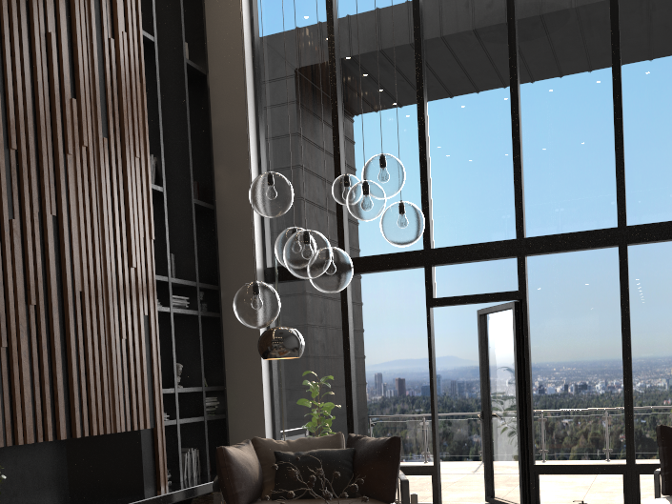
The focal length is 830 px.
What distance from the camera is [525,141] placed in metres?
7.98

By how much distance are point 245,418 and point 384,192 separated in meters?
4.86

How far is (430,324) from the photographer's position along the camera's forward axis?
7.96 meters

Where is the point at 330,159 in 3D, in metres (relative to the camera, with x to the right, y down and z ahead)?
(-0.06, -0.89, 8.66)

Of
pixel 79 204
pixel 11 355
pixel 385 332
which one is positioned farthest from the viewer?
pixel 385 332

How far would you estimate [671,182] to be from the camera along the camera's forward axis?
749 cm

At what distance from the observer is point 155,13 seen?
868 centimetres

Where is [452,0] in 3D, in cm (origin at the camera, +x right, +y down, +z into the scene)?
(106, -227, 841)

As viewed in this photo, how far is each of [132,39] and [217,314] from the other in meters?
2.68

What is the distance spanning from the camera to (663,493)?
18.9 ft

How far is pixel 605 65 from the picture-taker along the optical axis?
7.82 metres

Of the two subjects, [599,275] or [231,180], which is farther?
[231,180]

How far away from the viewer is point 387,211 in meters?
4.53

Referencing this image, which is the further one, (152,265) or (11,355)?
(152,265)

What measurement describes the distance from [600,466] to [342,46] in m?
4.72

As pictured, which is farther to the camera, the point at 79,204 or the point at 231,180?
the point at 231,180

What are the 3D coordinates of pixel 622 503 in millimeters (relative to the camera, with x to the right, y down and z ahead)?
(2543, 2202, 7220)

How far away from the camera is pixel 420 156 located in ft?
26.9

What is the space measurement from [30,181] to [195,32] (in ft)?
11.9

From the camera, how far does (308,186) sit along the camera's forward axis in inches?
343

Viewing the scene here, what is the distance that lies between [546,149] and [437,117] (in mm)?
1067

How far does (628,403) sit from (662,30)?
3160mm

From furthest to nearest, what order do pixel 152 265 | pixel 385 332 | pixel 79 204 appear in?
pixel 385 332 > pixel 152 265 > pixel 79 204
